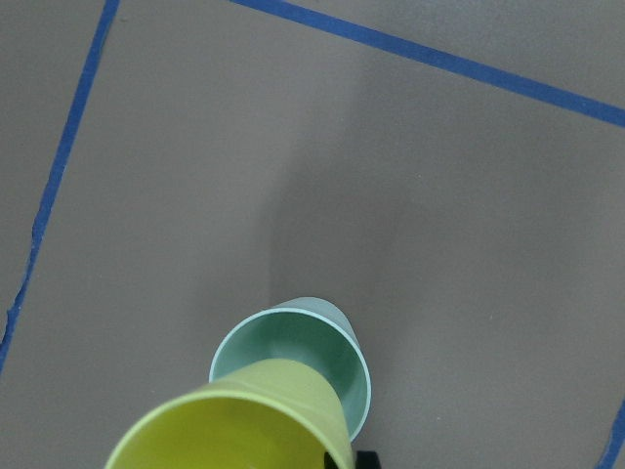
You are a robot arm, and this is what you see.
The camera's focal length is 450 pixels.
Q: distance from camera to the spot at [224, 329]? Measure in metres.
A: 0.301 metres
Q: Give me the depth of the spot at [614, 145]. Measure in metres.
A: 0.271 metres
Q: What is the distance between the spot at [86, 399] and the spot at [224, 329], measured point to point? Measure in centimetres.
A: 11.2 centimetres
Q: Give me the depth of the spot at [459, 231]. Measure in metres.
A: 0.282 metres
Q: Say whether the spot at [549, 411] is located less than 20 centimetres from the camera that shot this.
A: no
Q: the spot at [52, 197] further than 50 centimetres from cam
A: no
